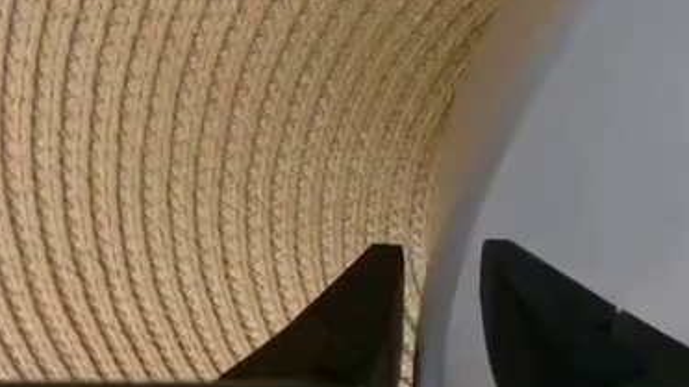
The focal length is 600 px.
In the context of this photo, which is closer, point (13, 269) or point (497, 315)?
point (497, 315)

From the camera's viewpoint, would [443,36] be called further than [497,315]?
Yes

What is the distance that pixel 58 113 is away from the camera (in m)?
0.124

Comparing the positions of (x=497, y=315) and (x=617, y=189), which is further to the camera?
(x=617, y=189)

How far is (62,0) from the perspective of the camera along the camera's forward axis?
11.4cm

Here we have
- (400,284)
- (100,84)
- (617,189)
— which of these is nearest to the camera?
(400,284)

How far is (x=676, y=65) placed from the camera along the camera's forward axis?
0.134 meters

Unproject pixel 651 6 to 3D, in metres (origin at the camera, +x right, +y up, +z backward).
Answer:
(0.069, 0.042, -0.127)

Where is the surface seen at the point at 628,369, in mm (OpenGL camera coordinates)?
(29, -18, -60)

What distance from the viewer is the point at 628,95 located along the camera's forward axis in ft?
0.444

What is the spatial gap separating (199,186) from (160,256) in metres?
0.020

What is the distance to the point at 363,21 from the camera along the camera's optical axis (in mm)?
124

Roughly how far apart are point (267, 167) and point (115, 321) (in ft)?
0.175

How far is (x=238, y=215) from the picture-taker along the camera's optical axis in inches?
5.57

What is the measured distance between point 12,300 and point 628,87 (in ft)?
0.490

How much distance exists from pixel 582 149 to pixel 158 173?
9.7 cm

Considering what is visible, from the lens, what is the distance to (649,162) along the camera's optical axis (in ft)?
0.470

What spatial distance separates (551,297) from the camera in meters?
0.079

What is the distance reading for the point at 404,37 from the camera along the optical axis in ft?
0.414

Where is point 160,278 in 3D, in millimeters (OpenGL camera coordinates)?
(-43, -20, -146)

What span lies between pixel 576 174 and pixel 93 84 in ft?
0.357

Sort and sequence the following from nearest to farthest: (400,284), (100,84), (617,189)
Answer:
(400,284)
(100,84)
(617,189)

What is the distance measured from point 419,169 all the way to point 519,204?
0.026m
